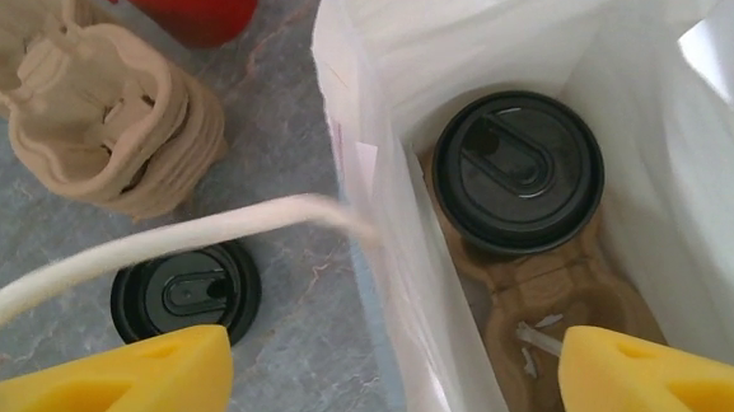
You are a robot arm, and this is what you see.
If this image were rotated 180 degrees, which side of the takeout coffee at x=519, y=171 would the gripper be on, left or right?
right
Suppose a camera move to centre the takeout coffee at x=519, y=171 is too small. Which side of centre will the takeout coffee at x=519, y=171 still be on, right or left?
right
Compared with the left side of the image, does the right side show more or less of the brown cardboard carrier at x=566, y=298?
more
